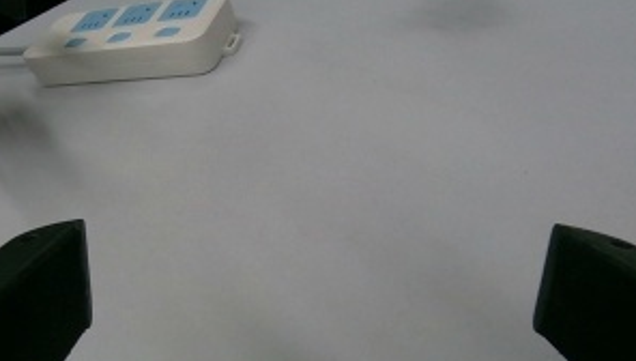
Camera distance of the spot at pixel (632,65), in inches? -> The depth is 9.6in.
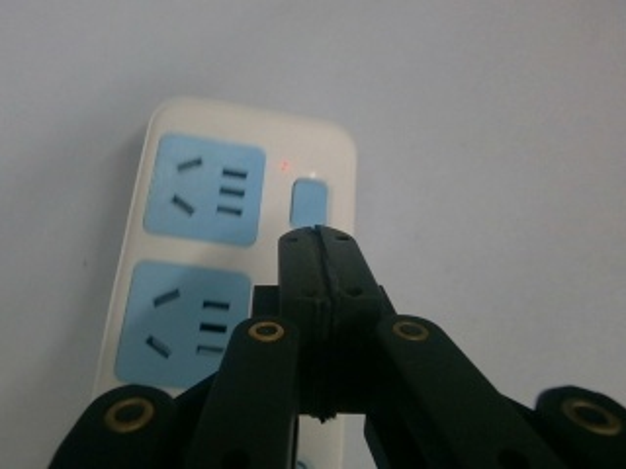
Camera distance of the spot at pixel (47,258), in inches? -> The depth is 5.5in.
